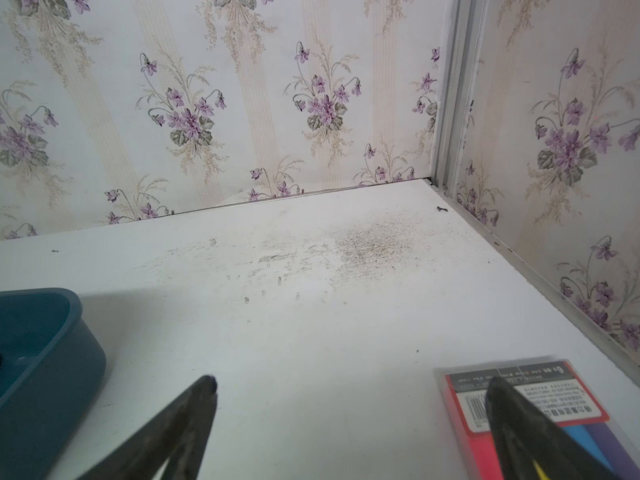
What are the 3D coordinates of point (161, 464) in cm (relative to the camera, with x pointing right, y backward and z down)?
(-4.1, -7.5, 5.5)

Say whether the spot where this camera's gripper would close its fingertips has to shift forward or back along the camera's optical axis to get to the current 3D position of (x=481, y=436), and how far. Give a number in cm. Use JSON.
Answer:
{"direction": "forward", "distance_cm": 6.5}

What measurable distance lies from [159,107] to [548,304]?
0.57 m

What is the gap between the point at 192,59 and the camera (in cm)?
41.4

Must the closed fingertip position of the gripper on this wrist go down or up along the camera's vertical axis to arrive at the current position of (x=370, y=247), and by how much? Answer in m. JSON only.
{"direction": "up", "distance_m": 0.042}

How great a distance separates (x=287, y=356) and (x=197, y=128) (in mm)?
383

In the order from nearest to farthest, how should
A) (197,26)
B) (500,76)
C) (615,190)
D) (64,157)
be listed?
(615,190) < (500,76) < (197,26) < (64,157)

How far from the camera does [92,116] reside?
0.43 metres

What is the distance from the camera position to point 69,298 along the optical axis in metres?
0.23

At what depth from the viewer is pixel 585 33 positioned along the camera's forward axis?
25.1 centimetres

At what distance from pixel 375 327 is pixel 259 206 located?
11.56 inches

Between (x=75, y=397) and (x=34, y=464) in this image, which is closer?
(x=34, y=464)

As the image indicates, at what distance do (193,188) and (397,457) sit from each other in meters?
0.48

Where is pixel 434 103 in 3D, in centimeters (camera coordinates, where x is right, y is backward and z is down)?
(21.0, -47.1, -23.3)

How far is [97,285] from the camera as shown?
13.62 inches

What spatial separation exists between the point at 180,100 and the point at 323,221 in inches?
11.14

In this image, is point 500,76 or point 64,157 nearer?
point 500,76

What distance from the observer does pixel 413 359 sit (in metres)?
0.22

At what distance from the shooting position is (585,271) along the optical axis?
0.29 metres

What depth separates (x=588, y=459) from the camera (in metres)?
0.06

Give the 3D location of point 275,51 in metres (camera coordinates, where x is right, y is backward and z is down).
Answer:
(-0.065, -0.419, -0.269)

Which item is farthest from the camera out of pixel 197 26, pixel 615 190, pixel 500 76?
pixel 197 26

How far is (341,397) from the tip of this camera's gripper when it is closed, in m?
0.13

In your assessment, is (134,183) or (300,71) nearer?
(300,71)

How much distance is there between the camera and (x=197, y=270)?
13.64 inches

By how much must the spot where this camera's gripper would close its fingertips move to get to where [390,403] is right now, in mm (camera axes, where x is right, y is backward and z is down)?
(43, -101, 63)

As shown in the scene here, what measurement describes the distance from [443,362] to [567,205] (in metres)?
0.25
